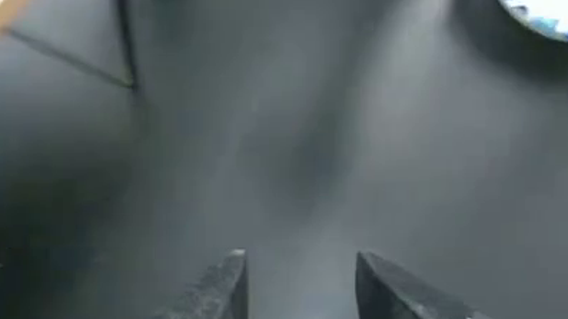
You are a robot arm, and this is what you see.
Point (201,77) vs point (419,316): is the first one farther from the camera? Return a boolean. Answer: True
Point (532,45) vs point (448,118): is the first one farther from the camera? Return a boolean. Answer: True
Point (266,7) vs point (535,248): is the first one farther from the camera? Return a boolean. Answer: True
